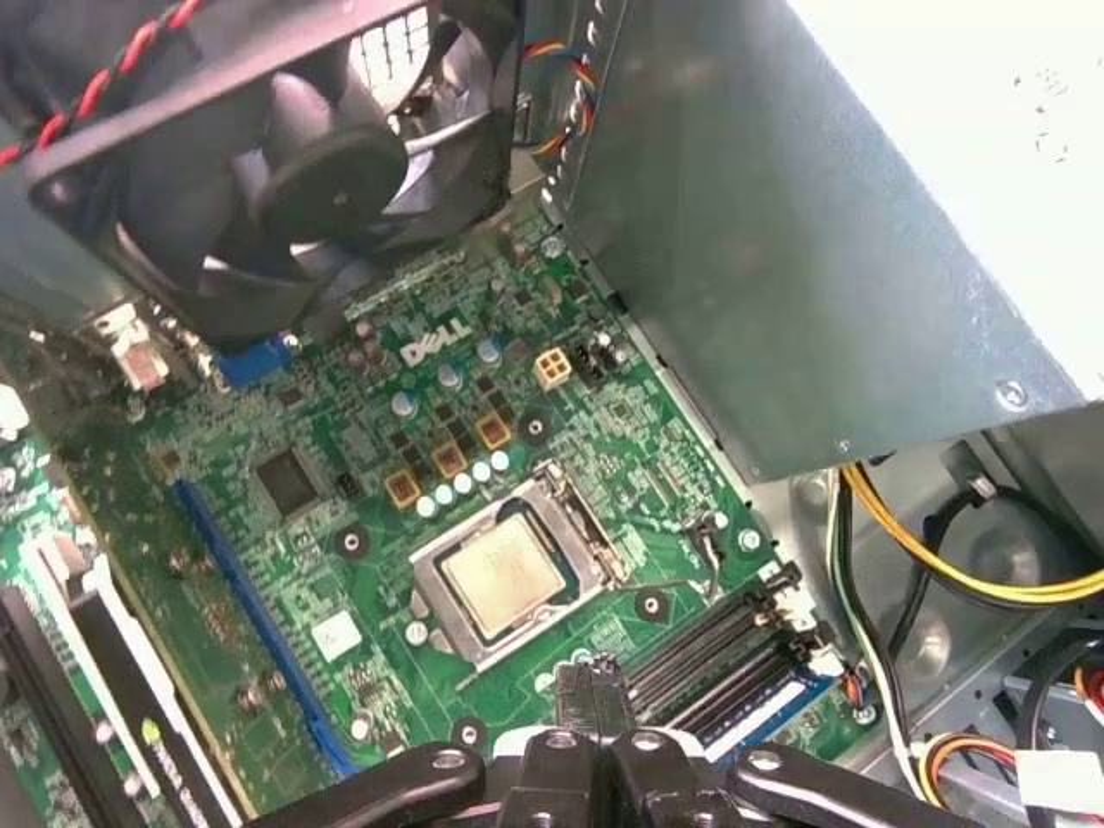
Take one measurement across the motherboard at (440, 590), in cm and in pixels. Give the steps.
Physical span ≈ 18.6 cm
Endpoints: (182, 708), (722, 462)
Span in pixels = sqrt((722 - 182)^2 + (708 - 462)^2) = 593 px
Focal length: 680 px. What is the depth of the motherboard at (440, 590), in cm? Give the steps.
Depth = focal length * physical span / span in pixels = 680 * 18.6 / 593 = 21.3 cm
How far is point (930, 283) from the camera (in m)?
0.134
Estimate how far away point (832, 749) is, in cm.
24.0
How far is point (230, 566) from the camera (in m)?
0.219
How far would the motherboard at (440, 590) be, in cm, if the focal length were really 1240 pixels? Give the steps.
Depth = focal length * physical span / span in pixels = 1240 * 18.6 / 593 = 38.9 cm
